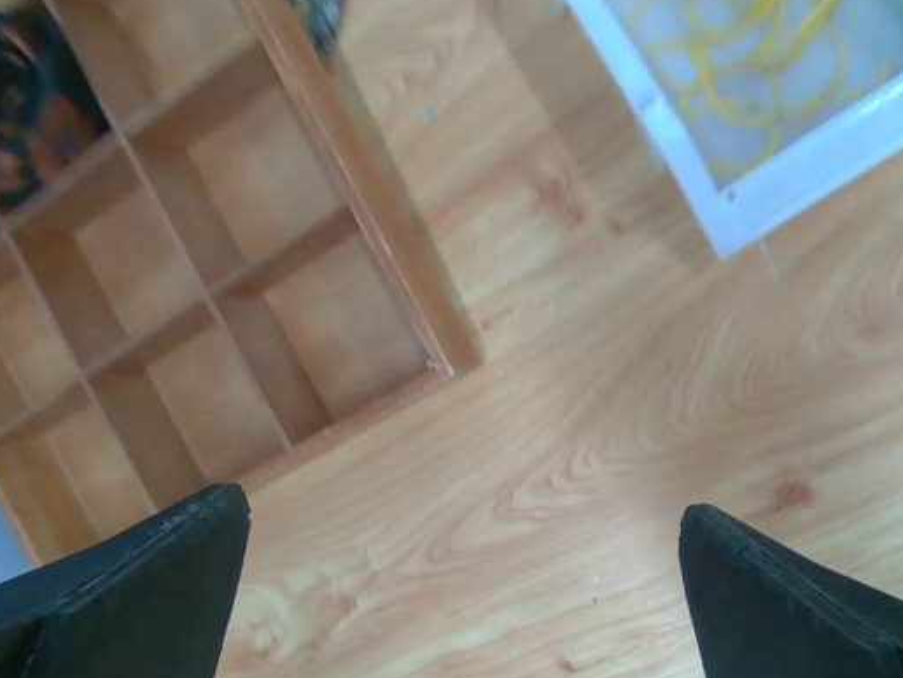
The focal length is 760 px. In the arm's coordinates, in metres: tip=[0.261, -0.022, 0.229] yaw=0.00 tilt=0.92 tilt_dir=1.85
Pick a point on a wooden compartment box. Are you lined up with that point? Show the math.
Wooden compartment box: at (196, 312)
Spot straight below the gripper: (622, 456)
Error right in the picture: about -0.199 m
Error up in the picture: about 0.064 m
Picture right, in the arm's axes = (cos(yaw), sin(yaw)) = (cos(0.00), sin(0.00)) = (1.000, 0.000)
Picture up, in the arm's axes = (-sin(yaw), cos(yaw)) = (0.000, 1.000)
Move = error right * picture right + error up * picture up = -0.199 * (1.000, 0.000) + 0.064 * (0.000, 1.000) = (-0.199, 0.064) m
Target = tip + move = (0.261, -0.022) + (-0.199, 0.064) = (0.062, 0.042) m
Length of the move = sqrt((-0.199)^2 + 0.064^2) = 0.209 m
Lined up (within 0.02 m)? 0.209 >= 0.02, so no
